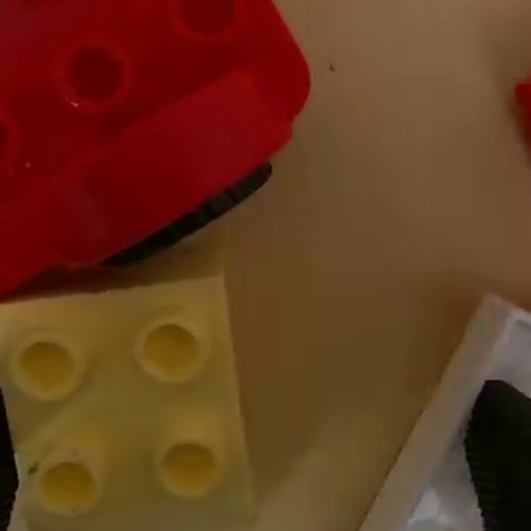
<question>After mirroring the image left-to-right, which would appear higher, the pale yellow block near 117,371 or the white block near 422,523?</question>
<answer>The pale yellow block.</answer>
<question>A guess about which side of the pale yellow block near 117,371 the white block near 422,523 is on turned out correct. Which side was guessed, right or left?</question>
<answer>Right.</answer>
<question>Moving the pale yellow block near 117,371 which way, left or right, would make it less off-centre in the picture?</question>
<answer>Right.</answer>
<question>A graduated filter darkens the photo progressively toward its bottom edge. Which of the white block near 422,523 or the pale yellow block near 117,371 gets darkened more?</question>
<answer>The white block.</answer>
